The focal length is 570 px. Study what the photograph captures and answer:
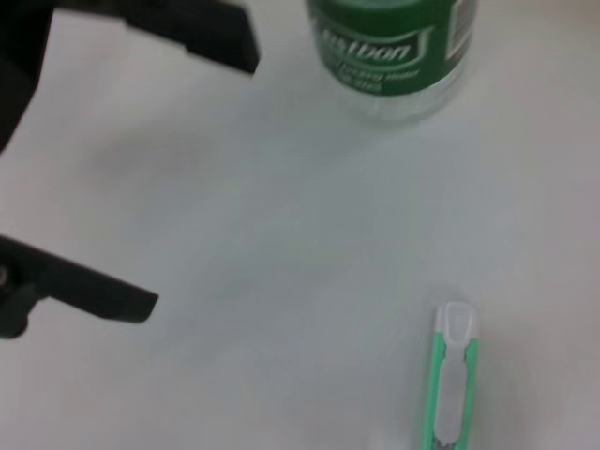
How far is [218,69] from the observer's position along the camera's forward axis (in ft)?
0.84

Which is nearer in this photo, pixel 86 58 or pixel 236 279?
pixel 236 279

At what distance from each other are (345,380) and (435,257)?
0.06m

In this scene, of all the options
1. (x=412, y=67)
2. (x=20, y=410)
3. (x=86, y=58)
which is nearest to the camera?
(x=412, y=67)

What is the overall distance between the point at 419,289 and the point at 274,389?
2.63 inches

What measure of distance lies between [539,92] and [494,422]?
129mm

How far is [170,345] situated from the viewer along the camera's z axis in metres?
0.23

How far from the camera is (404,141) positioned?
0.764 ft

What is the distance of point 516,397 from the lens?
202 mm

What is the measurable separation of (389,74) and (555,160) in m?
0.08

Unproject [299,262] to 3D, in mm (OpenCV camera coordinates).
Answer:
(-3, 14, 227)

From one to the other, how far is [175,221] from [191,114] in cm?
4.9

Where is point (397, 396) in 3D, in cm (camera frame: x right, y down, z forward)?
(3.3, 6.2, 20.8)

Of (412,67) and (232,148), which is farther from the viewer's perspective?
(232,148)

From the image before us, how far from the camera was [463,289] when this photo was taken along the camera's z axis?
0.21m

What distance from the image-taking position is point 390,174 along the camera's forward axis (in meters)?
0.23

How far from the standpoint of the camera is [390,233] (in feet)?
0.73

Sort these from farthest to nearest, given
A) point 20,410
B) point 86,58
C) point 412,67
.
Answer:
point 86,58, point 20,410, point 412,67

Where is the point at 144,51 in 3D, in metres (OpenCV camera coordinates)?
(-0.075, -0.081, 0.264)

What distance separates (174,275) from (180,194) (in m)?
0.04

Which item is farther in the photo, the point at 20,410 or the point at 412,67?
the point at 20,410

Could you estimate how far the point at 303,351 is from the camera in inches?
8.55

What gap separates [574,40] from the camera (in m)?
0.23
